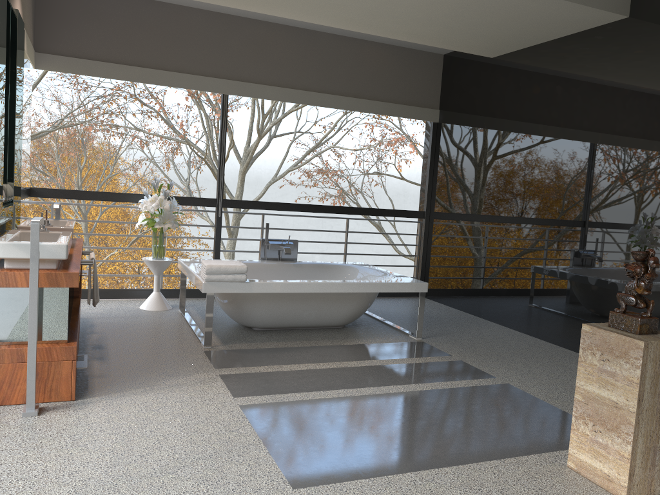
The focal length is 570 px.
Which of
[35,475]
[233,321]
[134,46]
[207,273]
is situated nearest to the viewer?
[35,475]

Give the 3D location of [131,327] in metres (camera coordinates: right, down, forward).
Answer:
(-1.65, 0.71, 4.76)

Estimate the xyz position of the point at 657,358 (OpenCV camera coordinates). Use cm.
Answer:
(138, 49, 241)

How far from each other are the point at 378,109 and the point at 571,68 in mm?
2251

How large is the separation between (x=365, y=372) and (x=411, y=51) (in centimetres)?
430

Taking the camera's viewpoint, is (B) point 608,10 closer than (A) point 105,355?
No

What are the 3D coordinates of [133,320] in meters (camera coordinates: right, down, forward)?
(-1.71, 0.69, 4.98)

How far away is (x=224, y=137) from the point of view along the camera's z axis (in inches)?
238

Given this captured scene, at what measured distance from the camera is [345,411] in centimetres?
323

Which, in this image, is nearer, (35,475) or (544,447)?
(35,475)

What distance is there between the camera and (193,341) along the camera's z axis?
4.44m

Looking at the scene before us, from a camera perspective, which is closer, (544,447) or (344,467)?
(344,467)

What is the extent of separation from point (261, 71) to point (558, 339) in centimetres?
400

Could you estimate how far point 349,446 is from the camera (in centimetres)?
278

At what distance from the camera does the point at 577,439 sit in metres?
2.67

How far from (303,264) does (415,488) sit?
3.50 meters

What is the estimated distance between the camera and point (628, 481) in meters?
2.42

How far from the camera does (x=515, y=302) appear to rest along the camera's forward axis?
18.6 ft

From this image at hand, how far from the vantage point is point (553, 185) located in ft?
17.2

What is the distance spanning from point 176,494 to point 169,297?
13.0 ft

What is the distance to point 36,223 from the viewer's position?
9.25ft

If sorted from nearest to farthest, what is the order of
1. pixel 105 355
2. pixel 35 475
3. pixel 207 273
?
pixel 35 475 < pixel 105 355 < pixel 207 273

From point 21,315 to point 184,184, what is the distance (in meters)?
18.5
